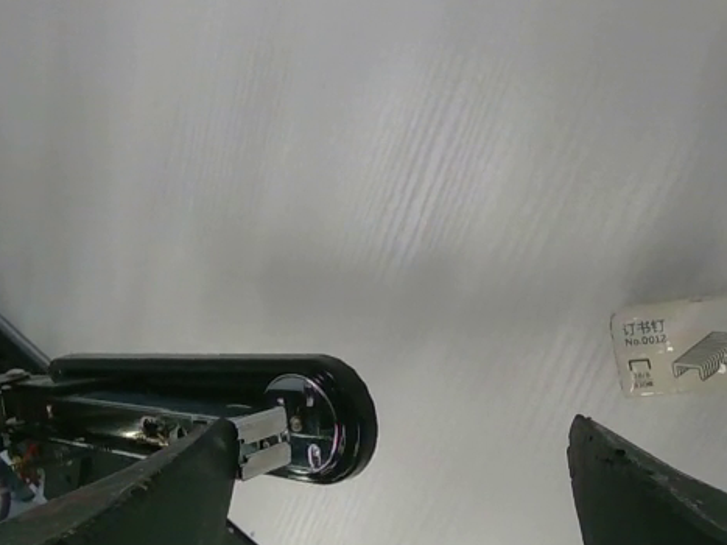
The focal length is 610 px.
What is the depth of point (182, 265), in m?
0.338
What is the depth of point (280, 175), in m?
0.287
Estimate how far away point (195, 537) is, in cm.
11.7
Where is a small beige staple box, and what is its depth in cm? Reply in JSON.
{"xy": [707, 346], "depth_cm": 19.0}
